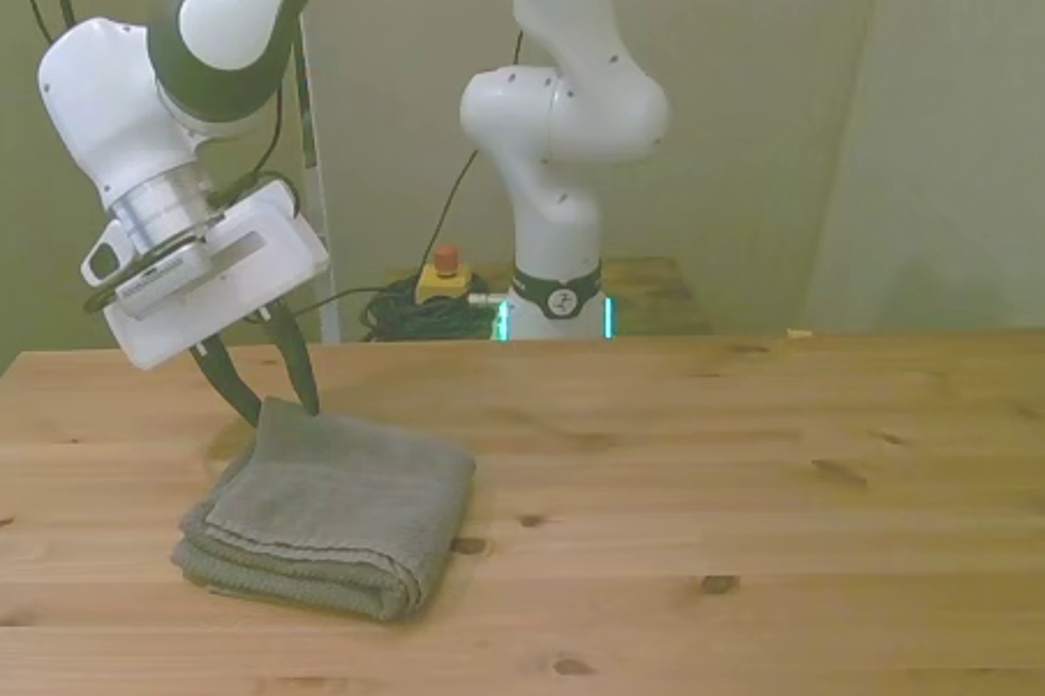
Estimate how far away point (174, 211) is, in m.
0.710
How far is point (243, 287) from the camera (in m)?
0.736
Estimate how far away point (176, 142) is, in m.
0.725
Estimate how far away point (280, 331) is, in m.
0.749
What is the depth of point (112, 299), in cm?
76.4
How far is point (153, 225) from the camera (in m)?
0.709
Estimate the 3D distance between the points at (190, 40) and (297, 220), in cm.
15.4
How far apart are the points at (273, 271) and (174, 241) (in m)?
0.082
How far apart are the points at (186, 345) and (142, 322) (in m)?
0.041
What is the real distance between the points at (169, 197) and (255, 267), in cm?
8.3
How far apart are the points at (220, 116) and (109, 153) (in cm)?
10.4
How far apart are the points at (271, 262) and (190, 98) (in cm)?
13.6
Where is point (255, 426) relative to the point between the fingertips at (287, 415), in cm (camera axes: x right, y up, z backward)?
-2.8, -1.0, -0.2
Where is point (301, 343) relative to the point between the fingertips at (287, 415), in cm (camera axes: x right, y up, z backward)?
1.5, 6.0, 2.2
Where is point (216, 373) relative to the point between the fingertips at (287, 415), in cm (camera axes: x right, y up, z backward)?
-6.0, 3.6, 0.9
